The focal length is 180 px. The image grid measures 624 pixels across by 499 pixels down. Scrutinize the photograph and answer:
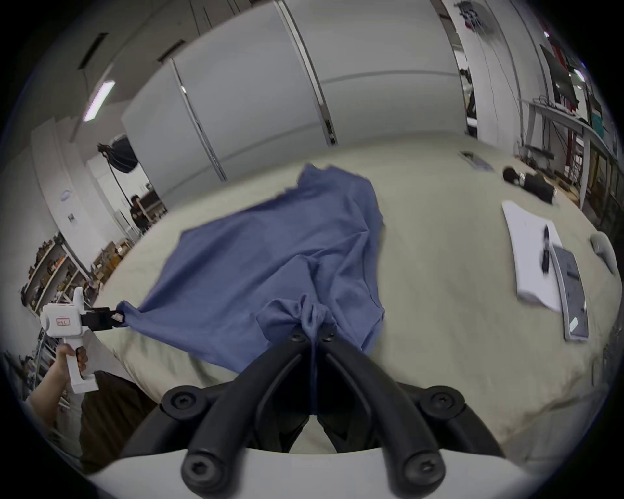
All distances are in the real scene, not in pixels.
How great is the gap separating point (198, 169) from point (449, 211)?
1.897 metres

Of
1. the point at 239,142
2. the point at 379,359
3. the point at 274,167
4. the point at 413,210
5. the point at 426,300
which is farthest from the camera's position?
the point at 239,142

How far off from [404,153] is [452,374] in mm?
647

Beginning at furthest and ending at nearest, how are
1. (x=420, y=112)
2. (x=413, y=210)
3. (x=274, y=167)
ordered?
(x=420, y=112) > (x=274, y=167) > (x=413, y=210)

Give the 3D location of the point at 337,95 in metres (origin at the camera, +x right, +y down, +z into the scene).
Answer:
(0.183, -1.105, 1.009)

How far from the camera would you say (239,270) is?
0.884 ft

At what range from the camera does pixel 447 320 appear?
15.7 cm

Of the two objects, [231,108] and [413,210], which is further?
[231,108]

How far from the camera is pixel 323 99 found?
104.6 centimetres

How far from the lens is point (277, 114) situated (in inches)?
45.00

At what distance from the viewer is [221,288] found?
25.4 centimetres

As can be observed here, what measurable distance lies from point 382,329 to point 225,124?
169.1 centimetres

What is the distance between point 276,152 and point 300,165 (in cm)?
79.4

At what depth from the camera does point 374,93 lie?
37.96 inches

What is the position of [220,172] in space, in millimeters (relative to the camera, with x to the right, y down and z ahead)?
(-834, -704, 1466)

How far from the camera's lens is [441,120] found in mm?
997

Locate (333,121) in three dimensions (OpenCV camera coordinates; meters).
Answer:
(0.163, -0.948, 1.146)

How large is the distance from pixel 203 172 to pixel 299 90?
111.4 cm

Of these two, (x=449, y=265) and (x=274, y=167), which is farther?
(x=274, y=167)

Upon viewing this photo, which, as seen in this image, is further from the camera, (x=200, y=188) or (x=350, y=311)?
(x=200, y=188)

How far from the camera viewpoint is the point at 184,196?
64.37 inches

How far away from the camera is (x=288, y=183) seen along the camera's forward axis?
0.587 meters

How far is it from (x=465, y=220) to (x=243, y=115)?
5.132 ft
